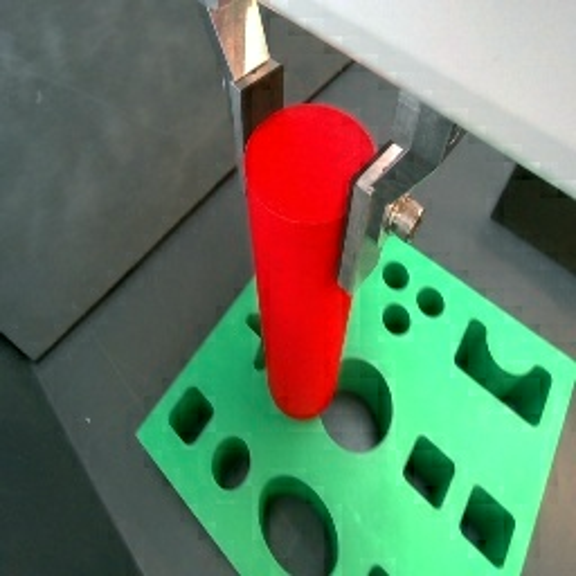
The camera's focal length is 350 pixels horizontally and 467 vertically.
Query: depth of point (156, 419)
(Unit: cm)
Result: 25.4 centimeters
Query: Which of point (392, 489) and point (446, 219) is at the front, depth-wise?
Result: Point (392, 489)
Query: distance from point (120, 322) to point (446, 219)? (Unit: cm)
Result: 35.4 centimeters
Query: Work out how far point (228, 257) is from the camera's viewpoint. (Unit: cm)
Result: 37.6 centimeters
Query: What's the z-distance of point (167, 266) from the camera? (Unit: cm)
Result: 37.4 centimeters
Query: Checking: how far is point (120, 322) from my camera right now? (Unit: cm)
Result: 34.7 centimeters
